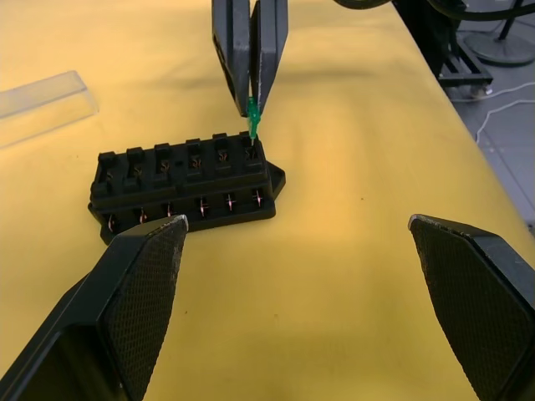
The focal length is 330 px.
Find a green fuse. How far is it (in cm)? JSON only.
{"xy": [253, 119], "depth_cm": 15.3}
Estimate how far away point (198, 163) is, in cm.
16.6
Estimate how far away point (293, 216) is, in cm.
17.7
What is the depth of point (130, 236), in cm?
7.6
